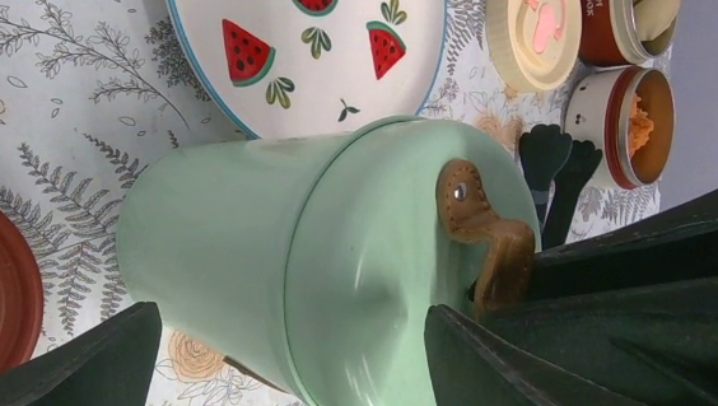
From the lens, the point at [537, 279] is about 17.2 cm away.
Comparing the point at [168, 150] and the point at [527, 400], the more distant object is the point at [168, 150].
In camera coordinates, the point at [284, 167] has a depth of 17.3 cm.
